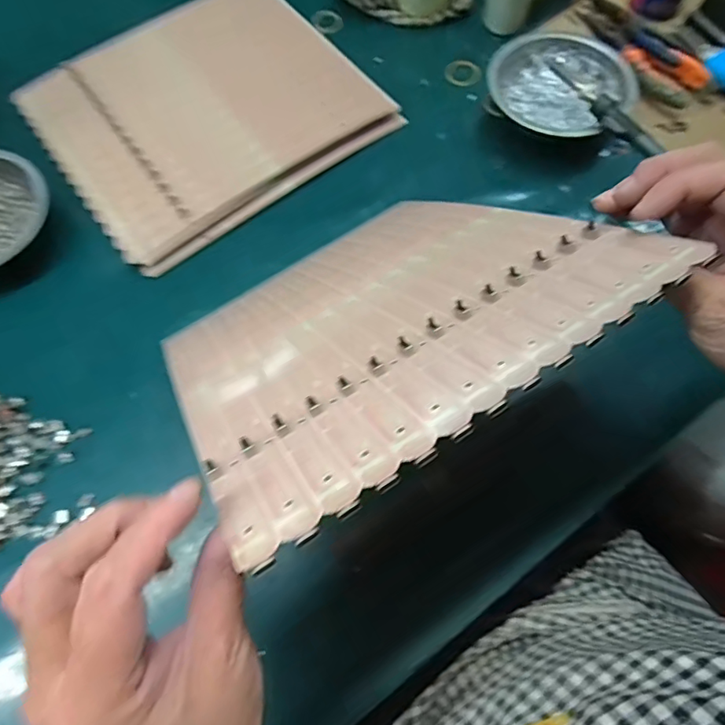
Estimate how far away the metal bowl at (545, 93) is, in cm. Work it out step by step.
Edge pixels: (487, 85), (638, 85)
Actual span ~ 14.3 cm
Span in the image = 638 - 487 = 151 px
Focal length ~ 520 px
Distance = focal length * actual span / span in the image = 520 * 14.3 / 151 = 49.2 cm
